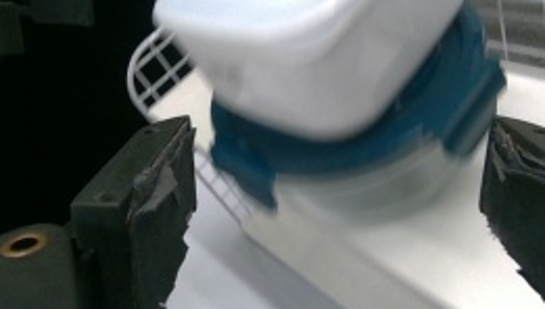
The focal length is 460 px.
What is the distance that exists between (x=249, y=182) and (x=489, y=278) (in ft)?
0.376

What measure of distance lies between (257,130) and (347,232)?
0.237 ft

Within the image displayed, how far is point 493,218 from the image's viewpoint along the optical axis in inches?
3.66

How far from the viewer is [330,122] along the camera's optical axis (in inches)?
7.75

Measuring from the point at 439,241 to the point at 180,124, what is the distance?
16.3 centimetres

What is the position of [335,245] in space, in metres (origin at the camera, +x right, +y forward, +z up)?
(0.064, 0.465, -0.091)

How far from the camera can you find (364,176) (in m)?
0.199

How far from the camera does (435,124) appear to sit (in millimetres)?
188

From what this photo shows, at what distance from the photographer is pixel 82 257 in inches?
2.80

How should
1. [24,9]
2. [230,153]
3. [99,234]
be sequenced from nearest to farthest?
[99,234]
[230,153]
[24,9]

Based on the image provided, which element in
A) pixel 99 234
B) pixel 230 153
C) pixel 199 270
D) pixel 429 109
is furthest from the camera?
pixel 199 270

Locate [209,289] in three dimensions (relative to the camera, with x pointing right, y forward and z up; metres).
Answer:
(-0.068, 0.517, -0.148)

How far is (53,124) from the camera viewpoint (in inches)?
46.40

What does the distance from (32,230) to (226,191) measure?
533 millimetres

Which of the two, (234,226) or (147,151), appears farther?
(234,226)

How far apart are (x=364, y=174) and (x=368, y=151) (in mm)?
10

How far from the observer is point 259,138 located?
0.736ft

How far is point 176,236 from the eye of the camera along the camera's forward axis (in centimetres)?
8.9

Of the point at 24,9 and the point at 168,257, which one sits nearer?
the point at 168,257

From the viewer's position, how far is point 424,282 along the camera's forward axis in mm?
207

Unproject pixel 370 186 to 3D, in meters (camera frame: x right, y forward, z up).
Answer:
(0.046, 0.210, -0.015)

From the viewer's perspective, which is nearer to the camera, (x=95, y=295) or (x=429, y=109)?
(x=95, y=295)

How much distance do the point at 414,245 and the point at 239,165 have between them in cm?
9.4
